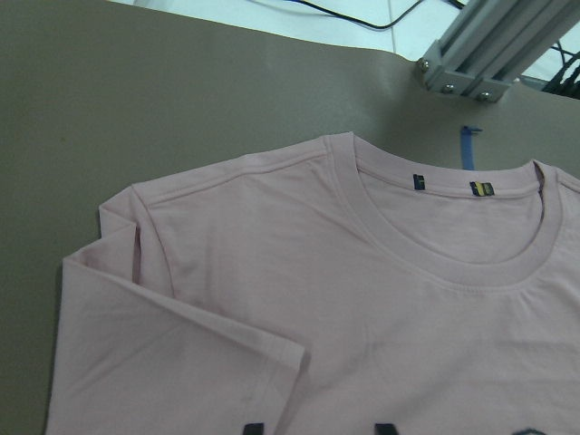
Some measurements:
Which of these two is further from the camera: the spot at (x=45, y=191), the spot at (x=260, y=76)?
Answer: The spot at (x=260, y=76) lies farther out.
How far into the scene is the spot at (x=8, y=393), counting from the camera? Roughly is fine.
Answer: The depth is 20 cm.
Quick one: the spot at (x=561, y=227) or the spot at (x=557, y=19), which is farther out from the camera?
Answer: I think the spot at (x=561, y=227).
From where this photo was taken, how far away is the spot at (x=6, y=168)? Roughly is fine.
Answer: Close to 24 cm.
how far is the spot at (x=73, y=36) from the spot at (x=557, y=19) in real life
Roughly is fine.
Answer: That's roughly 32 cm.
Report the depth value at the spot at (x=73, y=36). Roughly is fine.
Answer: Close to 28 cm.
